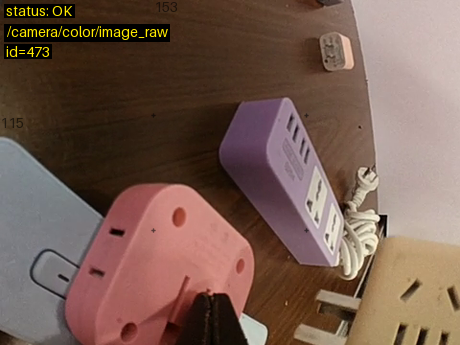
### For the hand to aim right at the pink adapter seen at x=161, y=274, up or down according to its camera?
up

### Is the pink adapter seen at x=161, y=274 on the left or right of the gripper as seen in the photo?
left

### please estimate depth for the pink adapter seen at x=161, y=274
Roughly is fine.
around 8 cm

